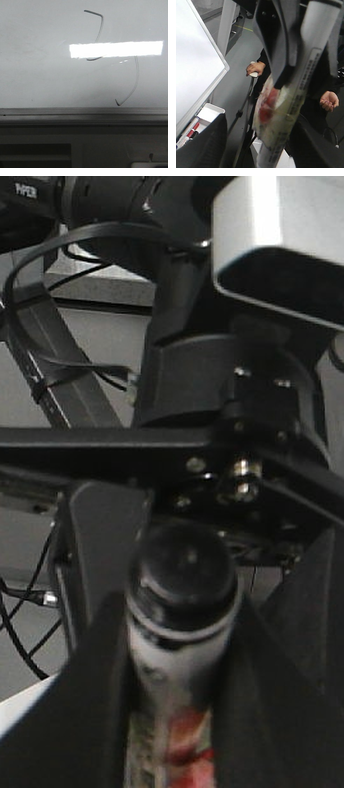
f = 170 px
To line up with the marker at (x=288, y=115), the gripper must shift right.
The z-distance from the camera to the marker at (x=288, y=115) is 89 millimetres.
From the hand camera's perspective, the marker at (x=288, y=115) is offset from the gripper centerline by 21 millimetres up.
